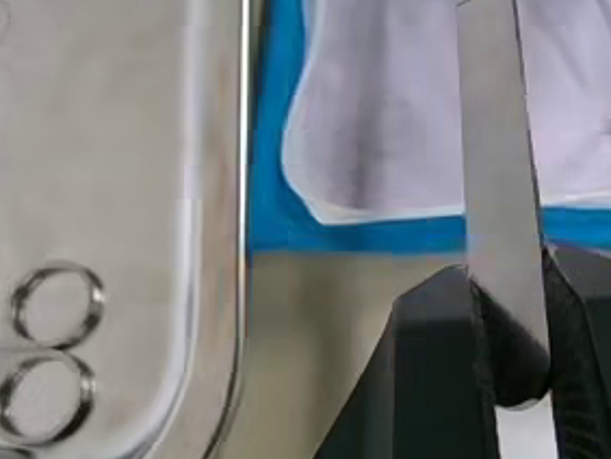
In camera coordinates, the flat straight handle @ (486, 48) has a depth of 111mm.
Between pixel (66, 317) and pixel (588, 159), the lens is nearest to pixel (588, 159).
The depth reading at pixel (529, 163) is 97mm.
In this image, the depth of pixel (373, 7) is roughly 184mm.
